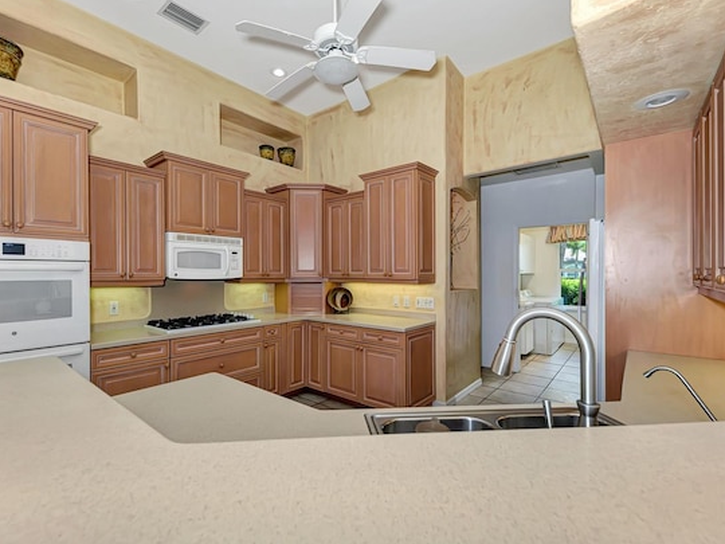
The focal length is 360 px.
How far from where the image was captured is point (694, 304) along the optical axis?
2.35 meters

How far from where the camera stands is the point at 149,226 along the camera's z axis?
120 inches

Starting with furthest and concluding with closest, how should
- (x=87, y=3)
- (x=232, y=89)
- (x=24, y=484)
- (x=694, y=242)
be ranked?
1. (x=232, y=89)
2. (x=87, y=3)
3. (x=694, y=242)
4. (x=24, y=484)

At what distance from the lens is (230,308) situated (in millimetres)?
4051

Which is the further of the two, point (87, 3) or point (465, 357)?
point (465, 357)

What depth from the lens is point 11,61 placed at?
8.42ft

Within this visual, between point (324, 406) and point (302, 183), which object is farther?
point (302, 183)

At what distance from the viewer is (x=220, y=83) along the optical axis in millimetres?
3947

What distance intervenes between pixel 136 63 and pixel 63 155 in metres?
1.47

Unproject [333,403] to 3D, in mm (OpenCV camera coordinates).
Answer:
(-320, 1409, 3836)

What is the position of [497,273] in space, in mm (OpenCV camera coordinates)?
(1957, 20, 5402)

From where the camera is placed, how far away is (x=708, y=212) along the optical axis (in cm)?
195

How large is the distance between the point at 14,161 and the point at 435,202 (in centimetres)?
341

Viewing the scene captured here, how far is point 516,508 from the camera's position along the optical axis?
53 cm

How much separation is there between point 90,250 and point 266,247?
171 centimetres

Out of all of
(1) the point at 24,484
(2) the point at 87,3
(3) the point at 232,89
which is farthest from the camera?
(3) the point at 232,89

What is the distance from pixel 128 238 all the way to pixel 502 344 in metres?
3.02

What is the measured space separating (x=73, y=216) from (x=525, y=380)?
16.6ft

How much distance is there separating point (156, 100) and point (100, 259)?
1737 mm

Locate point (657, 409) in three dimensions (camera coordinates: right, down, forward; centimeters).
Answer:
(113, 53, 146)

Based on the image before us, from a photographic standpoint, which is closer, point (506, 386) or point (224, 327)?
point (224, 327)

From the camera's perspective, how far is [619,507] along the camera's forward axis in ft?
1.78

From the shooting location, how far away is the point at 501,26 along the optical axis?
10.7 ft
